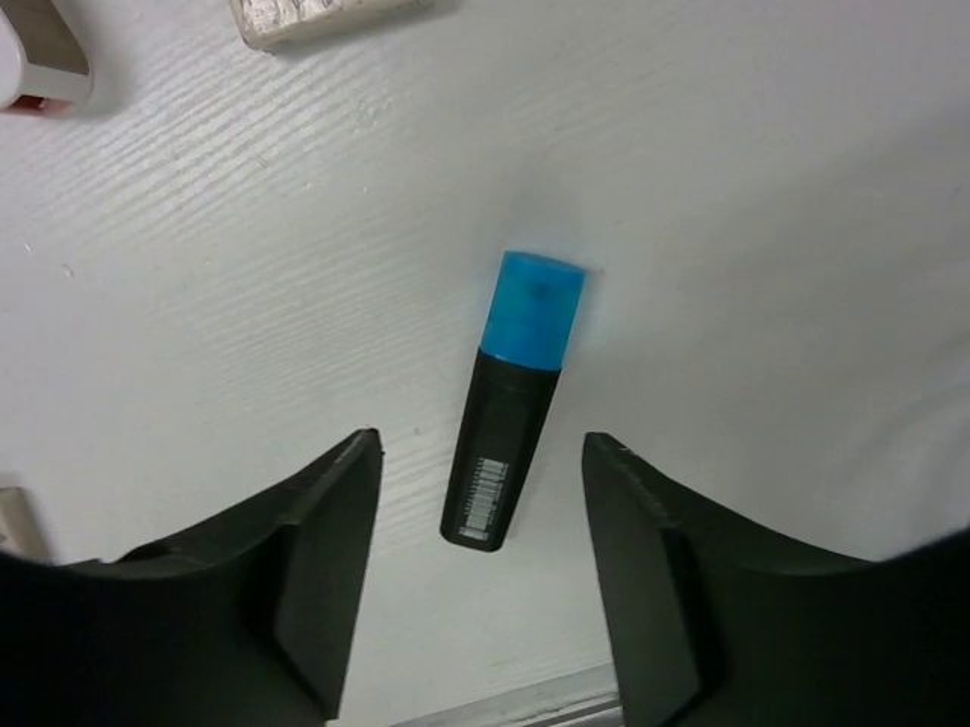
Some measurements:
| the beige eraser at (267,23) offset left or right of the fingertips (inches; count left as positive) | 2.3 |
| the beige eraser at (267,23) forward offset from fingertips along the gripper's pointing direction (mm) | 92 |
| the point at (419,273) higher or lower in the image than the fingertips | higher |
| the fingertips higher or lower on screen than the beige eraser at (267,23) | lower |
